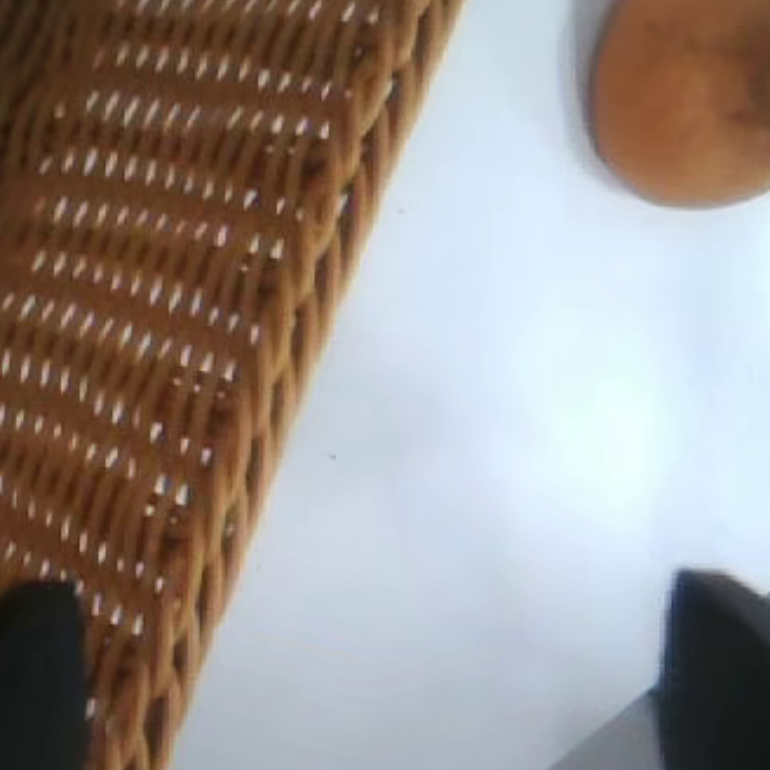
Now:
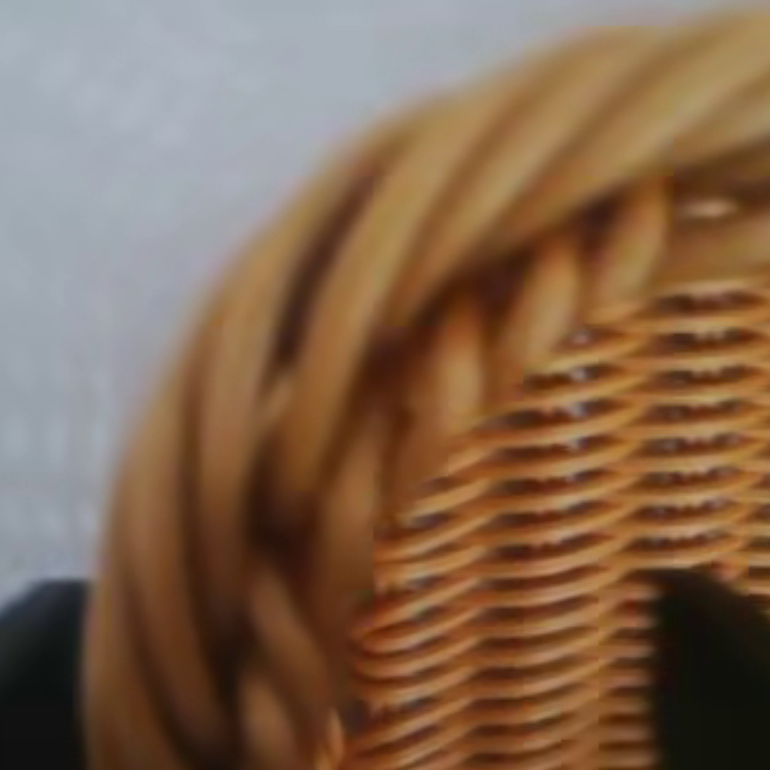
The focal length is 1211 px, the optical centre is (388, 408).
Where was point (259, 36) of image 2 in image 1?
out of view
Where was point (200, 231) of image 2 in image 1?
out of view
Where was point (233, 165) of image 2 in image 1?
out of view
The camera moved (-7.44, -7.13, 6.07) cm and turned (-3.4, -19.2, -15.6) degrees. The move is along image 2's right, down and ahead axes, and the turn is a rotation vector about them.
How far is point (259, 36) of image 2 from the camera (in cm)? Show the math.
Same point in image 1: out of view, so can't triangulate
Estimated depth ~ 14.8 cm
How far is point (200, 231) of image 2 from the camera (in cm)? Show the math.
Same point in image 1: out of view, so can't triangulate
Estimated depth ~ 15.6 cm
